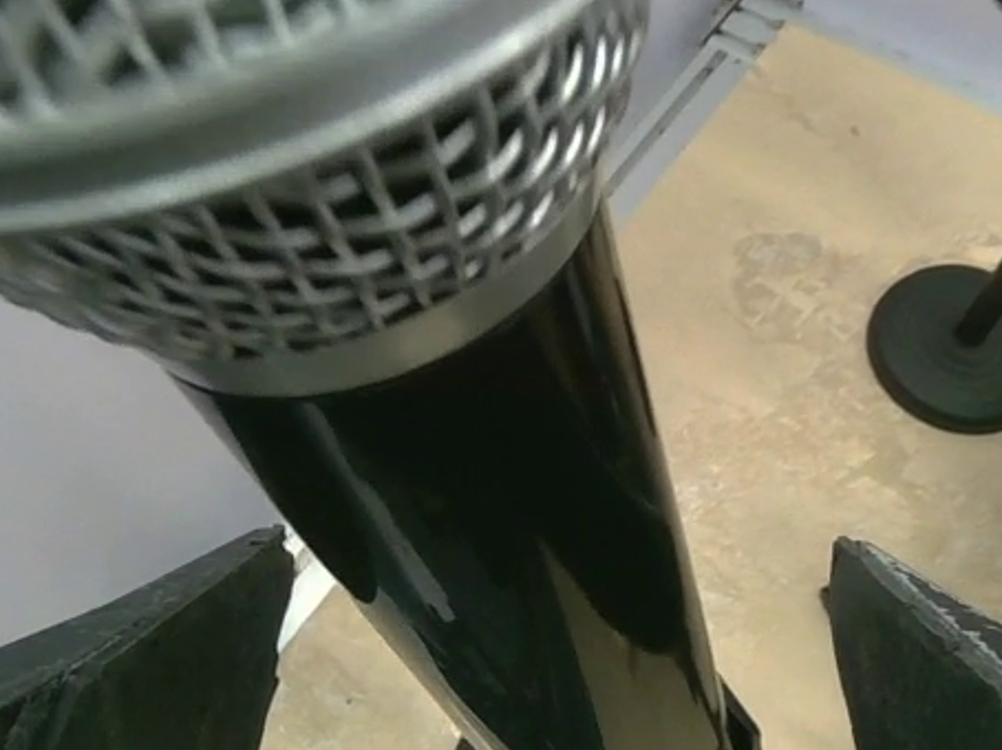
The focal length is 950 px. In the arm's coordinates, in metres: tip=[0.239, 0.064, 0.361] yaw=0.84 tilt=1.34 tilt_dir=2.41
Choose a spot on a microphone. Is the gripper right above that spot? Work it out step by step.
Microphone: pixel (56, 56)
Where the gripper would land: (561, 556)
Gap right in the image ≈ -0.024 m
Gap up in the image ≈ -0.007 m, ignoring height (the point only appears above the landing spot because of the viewpoint)
Image right, in the arm's axes = (cos(yaw), sin(yaw)) = (cos(0.84), sin(0.84)) = (0.667, 0.745)
Image up, in the arm's axes = (-sin(yaw), cos(yaw)) = (-0.745, 0.667)
Move = gap right · image right + gap up · image up = -0.024 · (0.667, 0.745) + (-0.007) · (-0.745, 0.667) = (-0.011, -0.023) m
Goal = tip + move = (0.239, 0.064) + (-0.011, -0.023) = (0.228, 0.041) m
Distance to move = √((-0.011)² + (-0.023)²) = 0.025 m
Lined up (within 0.02 m)? 0.025 ≥ 0.02, so no
